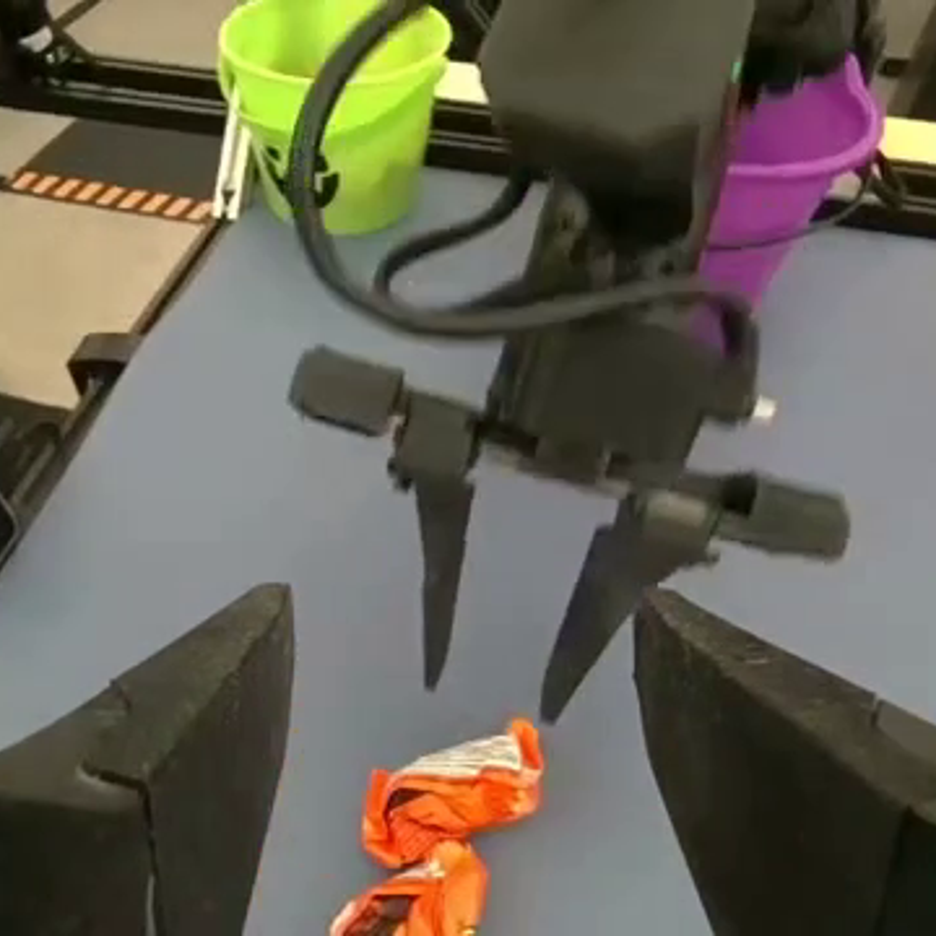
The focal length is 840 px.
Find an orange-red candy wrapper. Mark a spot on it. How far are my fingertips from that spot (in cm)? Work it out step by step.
Where the fingertips would meet: pixel (473, 616), depth ≈ 10.9 cm
Orange-red candy wrapper: pixel (466, 791), depth ≈ 31.1 cm
Forward = object depth − fingertip depth = 31.1 − 10.9 = 20.2 cm
Right of the fingertips ≈ 1.7 cm
Down from the fingertips ≈ 10.0 cm
Total distance = √(forward² + right² + down²) = √(20.2² + 1.7² + 10.0²) = 22.6 cm
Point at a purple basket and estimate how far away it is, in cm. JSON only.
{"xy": [807, 139], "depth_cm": 46.5}
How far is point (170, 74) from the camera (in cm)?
69.5
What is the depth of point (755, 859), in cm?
7.8
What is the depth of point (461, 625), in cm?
38.3
